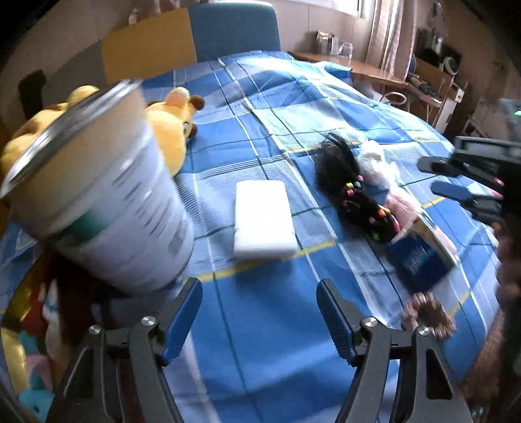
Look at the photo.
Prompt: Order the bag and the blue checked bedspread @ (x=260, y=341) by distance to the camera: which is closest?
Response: The blue checked bedspread

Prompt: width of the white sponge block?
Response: 2 inches

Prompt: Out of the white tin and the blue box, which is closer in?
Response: The white tin

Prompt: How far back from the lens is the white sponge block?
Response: 8 inches

